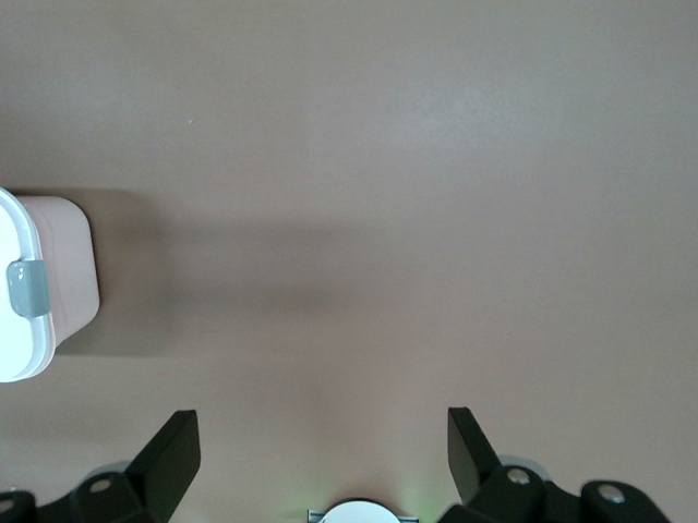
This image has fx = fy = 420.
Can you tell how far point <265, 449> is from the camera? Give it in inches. 27.0 inches.
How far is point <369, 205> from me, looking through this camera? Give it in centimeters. 57.8 centimeters.
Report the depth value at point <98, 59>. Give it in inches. 21.8 inches.
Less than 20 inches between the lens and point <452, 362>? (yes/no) No.
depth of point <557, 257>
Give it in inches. 22.7 inches.
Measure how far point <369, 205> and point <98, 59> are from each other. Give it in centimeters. 40.8 centimeters.
